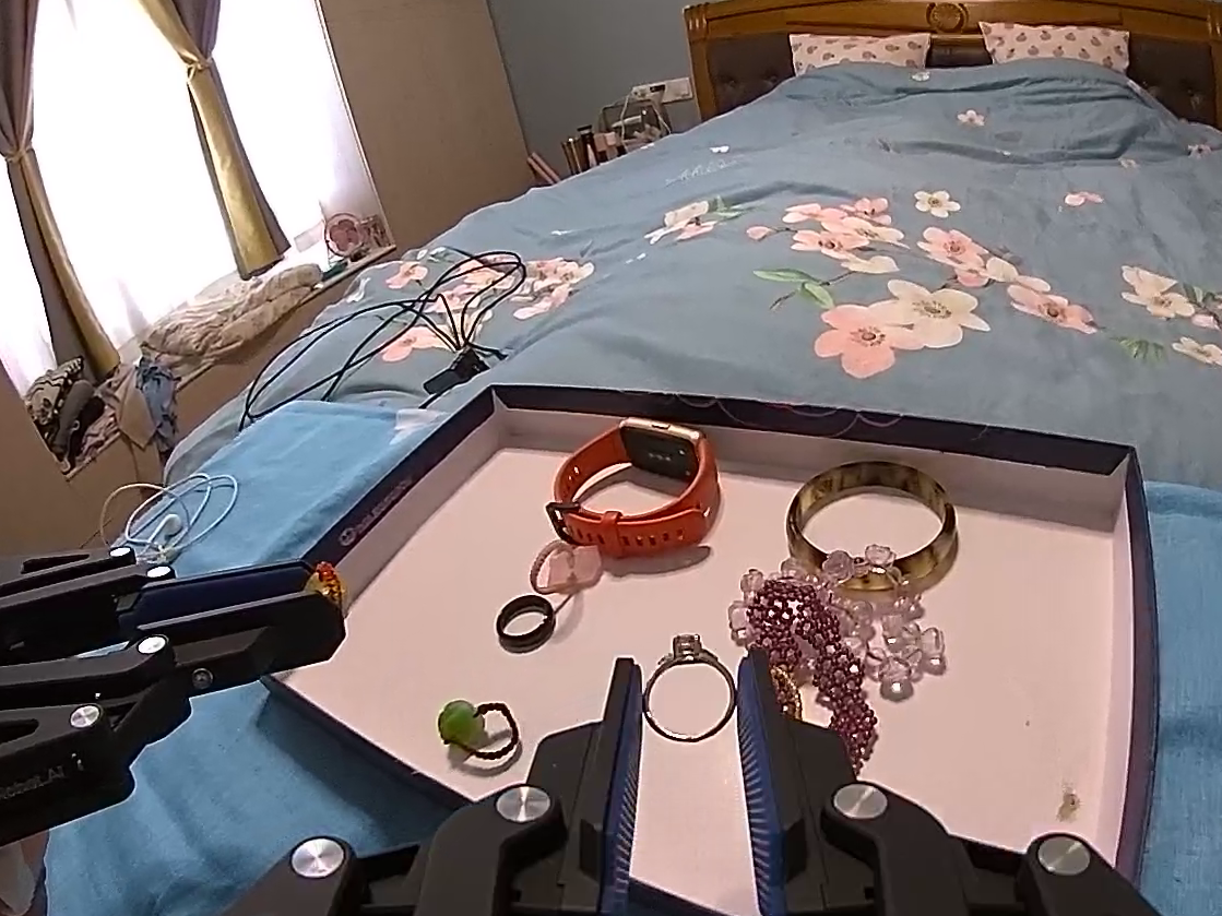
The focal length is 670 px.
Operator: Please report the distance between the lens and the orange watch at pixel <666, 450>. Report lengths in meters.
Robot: ~0.28 m
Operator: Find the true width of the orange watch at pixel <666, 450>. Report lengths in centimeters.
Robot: ~7 cm
